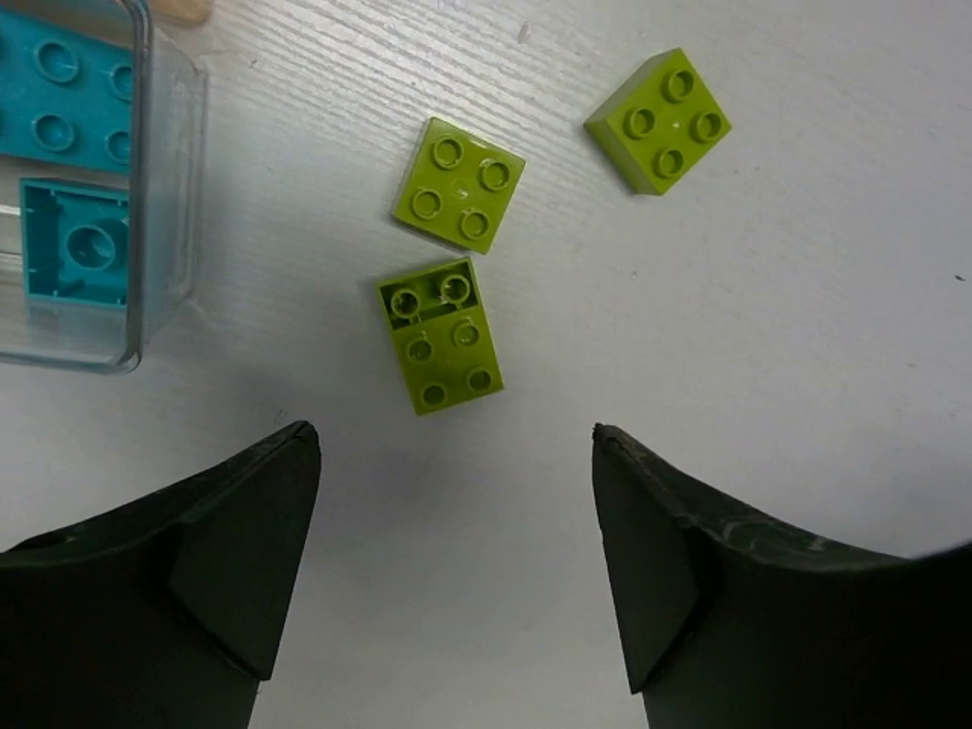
Prompt: Taking the lime-green lego at pixel (x=662, y=120) as reference, does the lime brick at pixel (x=433, y=304) lie to the right or left of it in the picture?
Response: left

Prompt: I'm curious, is the lime brick at pixel (x=433, y=304) wider than 1 cm? Answer yes or no.
Response: Yes

Prompt: Which vertical direction in the image is the lime-green lego at pixel (x=662, y=120) from the lime brick at pixel (x=433, y=304)? Answer up or down.
Response: up

